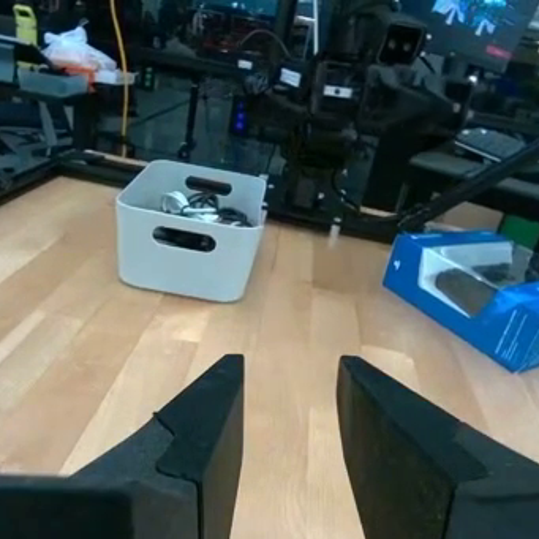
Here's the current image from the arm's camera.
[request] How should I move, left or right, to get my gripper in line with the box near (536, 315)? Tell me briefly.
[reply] The answer is right.
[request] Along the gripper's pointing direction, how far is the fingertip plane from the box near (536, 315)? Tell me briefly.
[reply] Estimated 32.4 centimetres.
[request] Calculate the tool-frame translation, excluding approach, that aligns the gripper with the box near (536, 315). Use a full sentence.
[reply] It's 25.0 centimetres right and 12.1 centimetres down in the gripper's frame.
